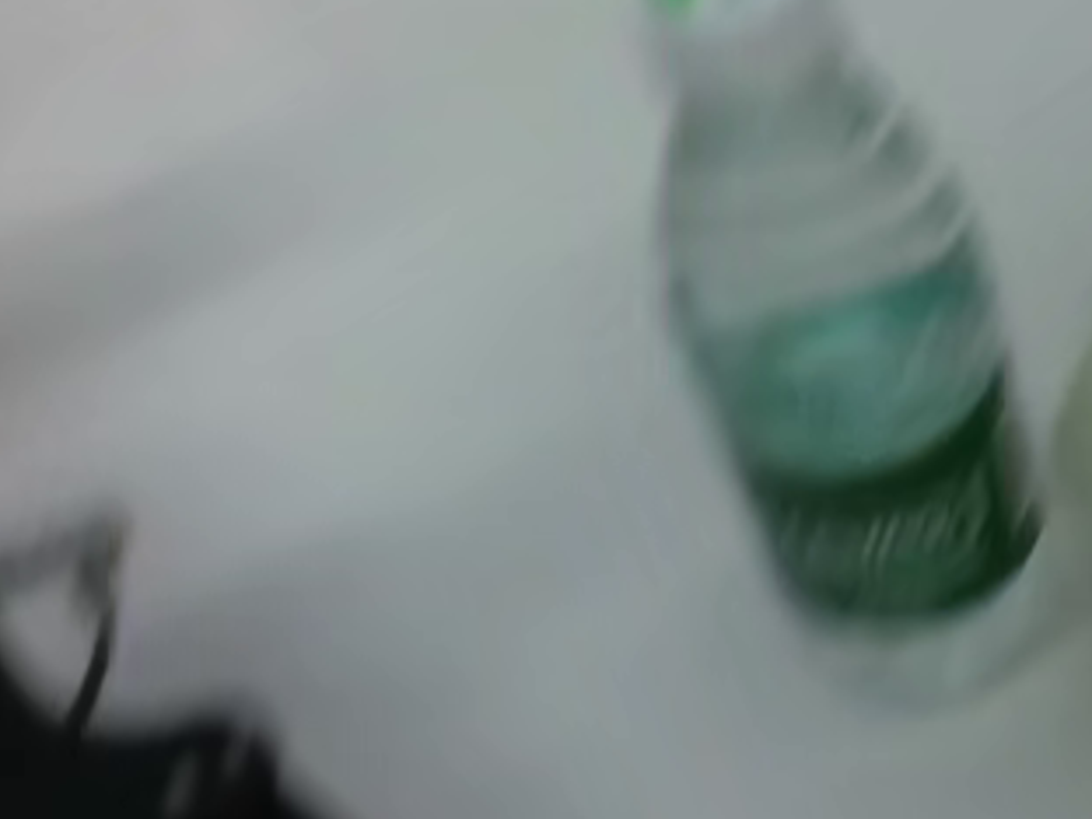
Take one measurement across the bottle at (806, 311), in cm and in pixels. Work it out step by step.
Actual size ≈ 5.5 cm
Opposite edges: (685, 342), (984, 267)
Size in the image = √((984 − 685)² + (342 − 267)²) = 308 px
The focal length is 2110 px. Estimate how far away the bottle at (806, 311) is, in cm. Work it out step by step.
Depth = focal length × actual size ÷ size in the image = 2110 × 5.5 ÷ 308 = 37.7 cm
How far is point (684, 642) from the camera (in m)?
0.465
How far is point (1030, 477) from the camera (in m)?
0.421
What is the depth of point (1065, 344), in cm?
50.5
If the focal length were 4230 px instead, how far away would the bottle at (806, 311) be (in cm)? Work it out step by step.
Depth = focal length × actual size ÷ size in the image = 4230 × 5.5 ÷ 308 = 75.5 cm
